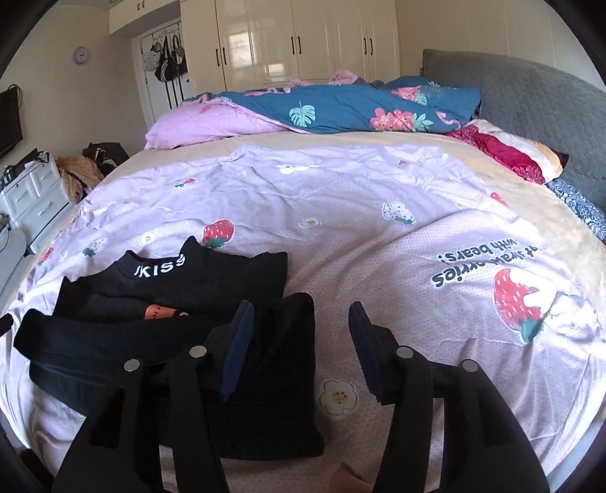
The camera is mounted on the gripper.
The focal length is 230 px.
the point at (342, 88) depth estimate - 0.78m.
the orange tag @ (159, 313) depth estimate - 0.22m.
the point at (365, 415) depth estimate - 0.14m.
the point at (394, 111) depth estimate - 0.78m.
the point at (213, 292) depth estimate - 0.25m.
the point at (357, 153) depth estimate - 0.56m.
